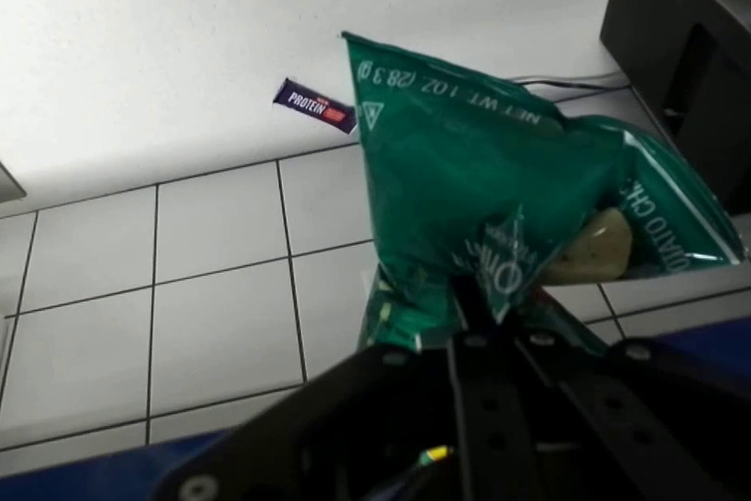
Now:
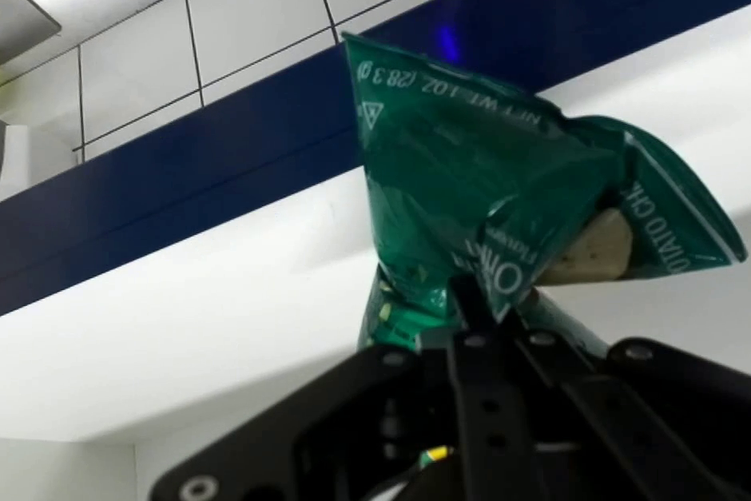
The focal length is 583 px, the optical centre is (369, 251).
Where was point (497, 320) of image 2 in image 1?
on the gripper
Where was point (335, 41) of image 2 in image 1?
[291, 269]
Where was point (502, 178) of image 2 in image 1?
moved
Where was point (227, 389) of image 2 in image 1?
out of view
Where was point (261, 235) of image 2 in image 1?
out of view
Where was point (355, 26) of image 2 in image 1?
[310, 260]
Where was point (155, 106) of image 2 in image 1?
[104, 291]
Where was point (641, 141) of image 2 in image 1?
on the gripper
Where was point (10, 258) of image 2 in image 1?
out of view
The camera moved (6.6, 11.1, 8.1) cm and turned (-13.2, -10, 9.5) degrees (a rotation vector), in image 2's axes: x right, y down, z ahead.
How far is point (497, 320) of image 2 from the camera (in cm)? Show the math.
Same point in image 1: it moves with the camera, so can't triangulate
Estimated depth ≈ 13.6 cm
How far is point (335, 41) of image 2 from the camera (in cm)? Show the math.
Same point in image 1: (291, 269)
Lens distortion: small
Corrected for the turn = (291, 269) rotated by (13.2, 10, -9.5) degrees = (386, 138)
Shift in y = 138 - 41 = 97 px
Pixels from centre = 138 - 251 = -113 px
Depth = (focal length · move down - pixels from centre · move ahead) / shift = (583 · 11.1 - (-113) · 8.1) / 97 = (6471.3 - (-915.3)) / 97 = 7386.6 / 97 = 76.2 cm
